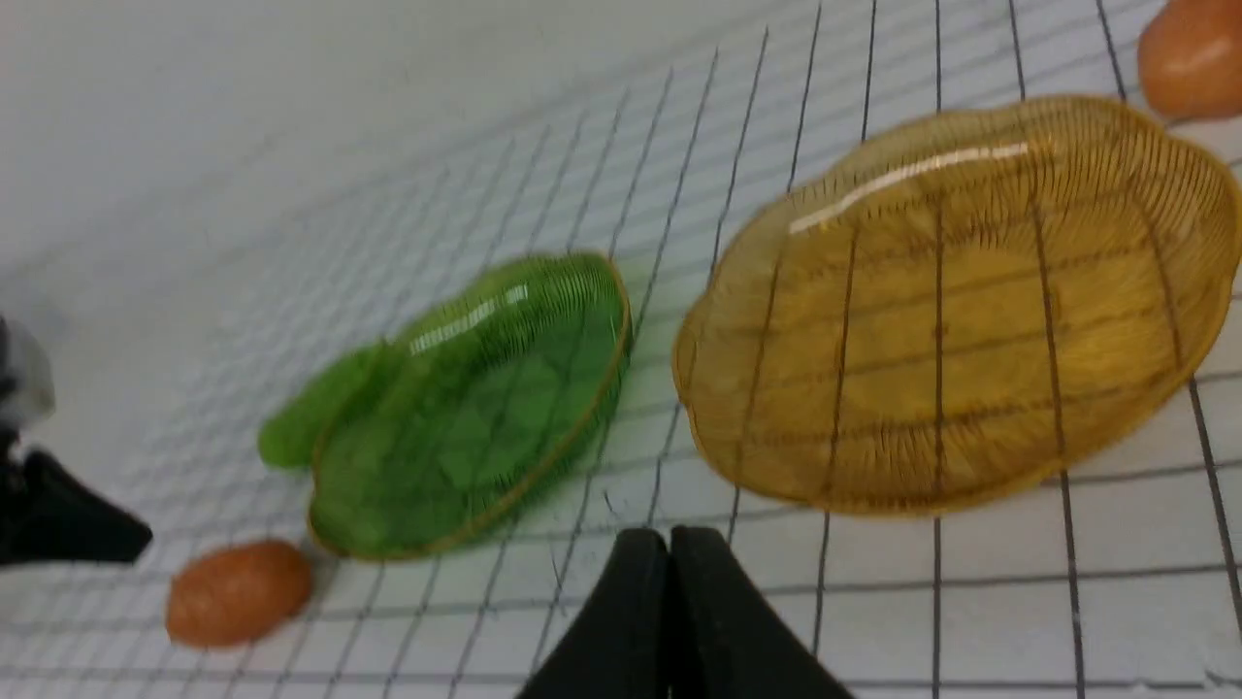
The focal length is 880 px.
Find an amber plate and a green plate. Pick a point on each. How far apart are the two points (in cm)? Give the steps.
Amber plate: at (955, 316), depth ≈ 42.9 cm
Green plate: at (441, 425), depth ≈ 63.6 cm
Difference in the image plane ≈ 30.4 cm
Depth difference = 63.6 - 42.9 = 20.7 cm
Total distance = sqrt(difference in the image plane^2 + depth difference^2) = sqrt(30.4^2 + 20.7^2) = 36.8 cm
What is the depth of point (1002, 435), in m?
0.372
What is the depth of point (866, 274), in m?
0.481
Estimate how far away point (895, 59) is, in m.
0.613
